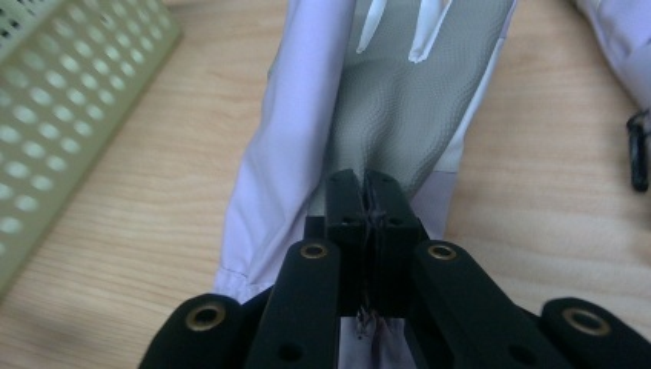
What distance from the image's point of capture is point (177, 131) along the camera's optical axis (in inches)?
9.23

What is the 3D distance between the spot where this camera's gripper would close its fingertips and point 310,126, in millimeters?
45

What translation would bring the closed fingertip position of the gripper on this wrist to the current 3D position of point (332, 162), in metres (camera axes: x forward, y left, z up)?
(0.036, 0.005, 0.018)

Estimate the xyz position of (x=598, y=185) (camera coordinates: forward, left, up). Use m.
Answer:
(0.139, -0.115, 0.000)

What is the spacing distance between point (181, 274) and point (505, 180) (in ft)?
0.545

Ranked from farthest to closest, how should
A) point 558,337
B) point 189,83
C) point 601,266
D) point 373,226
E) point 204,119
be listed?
point 189,83
point 204,119
point 601,266
point 373,226
point 558,337

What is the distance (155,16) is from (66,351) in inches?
9.62

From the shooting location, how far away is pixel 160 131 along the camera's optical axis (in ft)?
0.785

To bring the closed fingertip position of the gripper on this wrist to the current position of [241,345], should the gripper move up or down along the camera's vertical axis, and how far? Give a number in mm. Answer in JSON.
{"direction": "down", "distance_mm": 19}

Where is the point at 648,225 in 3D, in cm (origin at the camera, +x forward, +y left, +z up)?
(12.6, -12.4, -1.5)

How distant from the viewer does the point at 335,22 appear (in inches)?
5.40

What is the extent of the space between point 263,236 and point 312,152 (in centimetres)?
4.3

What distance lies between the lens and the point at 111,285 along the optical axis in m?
0.182

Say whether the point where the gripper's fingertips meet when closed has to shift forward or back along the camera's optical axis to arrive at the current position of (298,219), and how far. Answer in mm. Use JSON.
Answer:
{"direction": "forward", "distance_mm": 24}

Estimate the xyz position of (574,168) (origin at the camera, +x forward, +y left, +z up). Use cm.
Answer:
(14.5, -11.0, 0.7)

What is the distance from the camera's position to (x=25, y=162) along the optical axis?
19.6 centimetres

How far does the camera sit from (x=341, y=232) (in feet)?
0.264

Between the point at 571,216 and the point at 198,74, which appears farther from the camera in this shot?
the point at 198,74

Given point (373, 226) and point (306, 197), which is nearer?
point (373, 226)

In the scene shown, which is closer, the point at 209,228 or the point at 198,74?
the point at 209,228

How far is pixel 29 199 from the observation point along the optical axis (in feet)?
0.658

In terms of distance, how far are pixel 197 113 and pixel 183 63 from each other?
0.223 feet

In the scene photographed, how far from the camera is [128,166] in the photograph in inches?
8.97

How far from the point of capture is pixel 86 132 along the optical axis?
22.8 cm

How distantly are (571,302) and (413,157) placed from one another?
0.087 metres

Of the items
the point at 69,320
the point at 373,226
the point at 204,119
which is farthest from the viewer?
the point at 204,119

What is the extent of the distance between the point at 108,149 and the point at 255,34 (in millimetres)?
144
